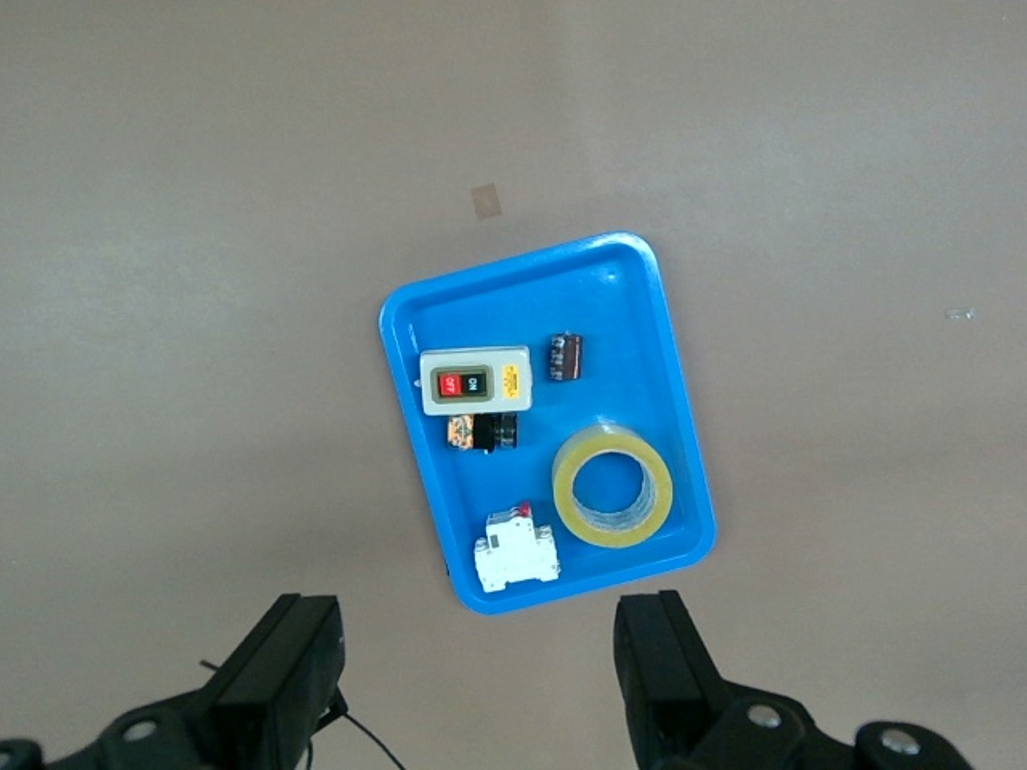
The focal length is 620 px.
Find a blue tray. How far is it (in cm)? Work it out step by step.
Position in the image: (594, 287)
Edge pixels: (508, 258), (593, 589)
Size in pixels = √((593 - 508)² + (589 - 258)²) = 342 px
Actual size ≈ 32.9 cm
Depth = focal length · actual size / size in pixels = 620 · 32.9 / 342 = 59.6 cm
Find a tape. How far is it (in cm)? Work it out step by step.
Position in the image: (633, 525)
Edge pixels: (612, 425), (612, 547)
Size in pixels = 547 - 425 = 122 px
Actual size ≈ 11.5 cm
Depth = focal length · actual size / size in pixels = 620 · 11.5 / 122 = 58.4 cm
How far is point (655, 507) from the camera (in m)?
0.583
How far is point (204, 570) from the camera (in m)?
0.635
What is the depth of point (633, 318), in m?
0.602
